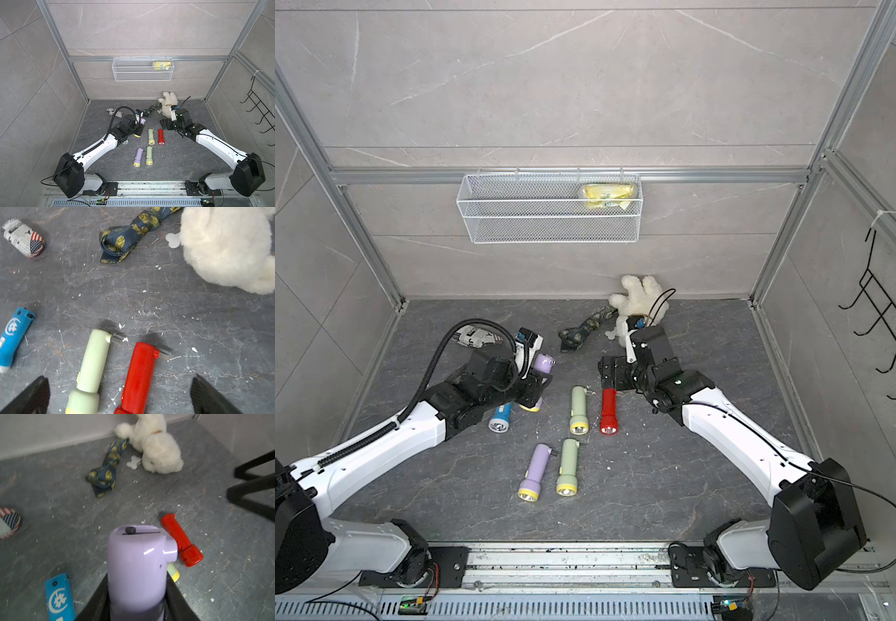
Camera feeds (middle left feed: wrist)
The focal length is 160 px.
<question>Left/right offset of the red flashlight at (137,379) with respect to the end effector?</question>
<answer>2.0 cm to the right.</answer>
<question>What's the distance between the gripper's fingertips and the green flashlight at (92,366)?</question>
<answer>Roughly 17.1 cm.</answer>
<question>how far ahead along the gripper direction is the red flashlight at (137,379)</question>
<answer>Roughly 8.8 cm.</answer>
